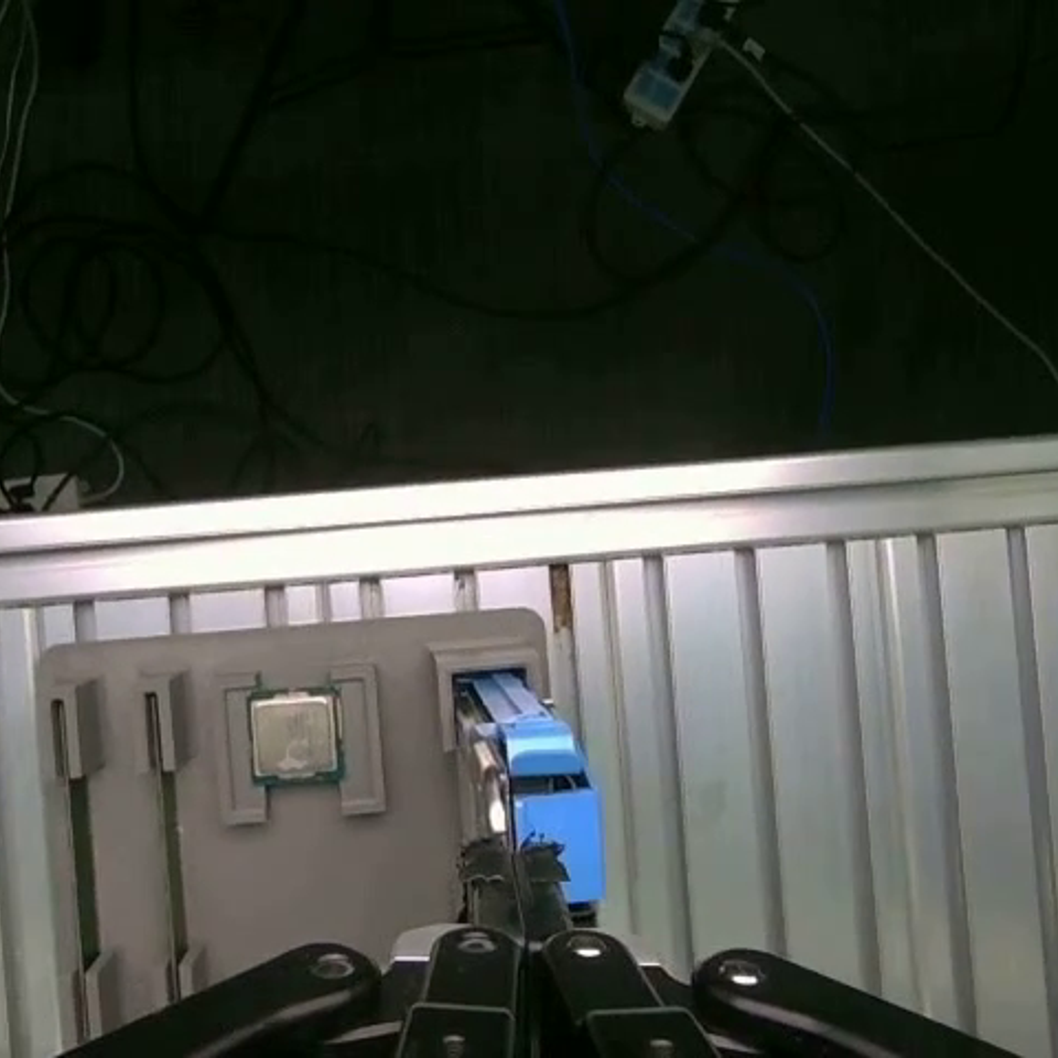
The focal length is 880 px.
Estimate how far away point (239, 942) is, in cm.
35.2
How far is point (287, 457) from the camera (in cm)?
118.7
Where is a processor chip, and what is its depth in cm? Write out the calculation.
Location: (294, 726)
Endpoints: (293, 693), (297, 781)
Apparent size = sqrt((297 - 293)^2 + (781 - 693)^2) = 88 px
Physical size ≈ 3.5 cm
Depth = focal length * physical size / apparent size = 880 * 3.5 / 88 = 35.0 cm
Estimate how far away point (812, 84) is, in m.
1.209
